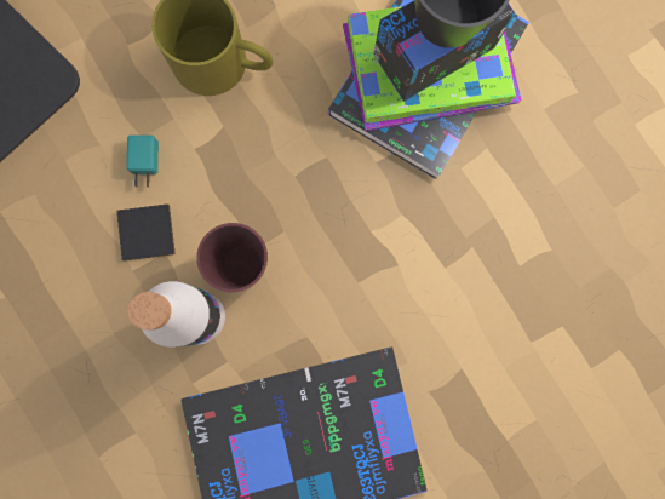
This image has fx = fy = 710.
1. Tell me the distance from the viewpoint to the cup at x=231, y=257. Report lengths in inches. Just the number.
31.7
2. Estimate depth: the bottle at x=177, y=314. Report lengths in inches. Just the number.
24.1
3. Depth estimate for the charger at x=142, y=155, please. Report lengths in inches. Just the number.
31.4
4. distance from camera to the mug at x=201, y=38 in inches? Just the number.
32.9
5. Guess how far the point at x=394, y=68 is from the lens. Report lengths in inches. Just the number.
29.2
